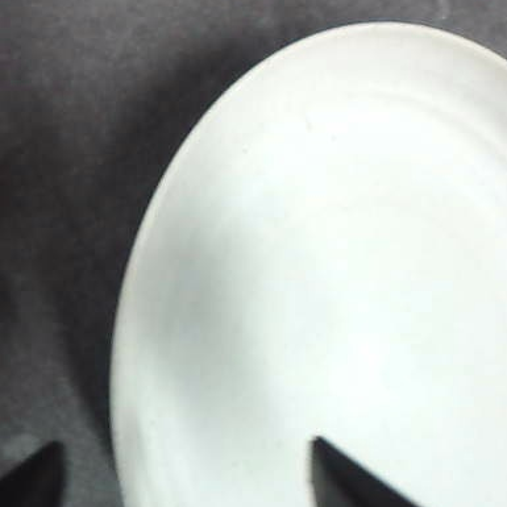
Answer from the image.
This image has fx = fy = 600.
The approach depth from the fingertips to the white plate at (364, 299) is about 3 in.
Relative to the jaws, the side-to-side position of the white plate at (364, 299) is 2 in to the right.
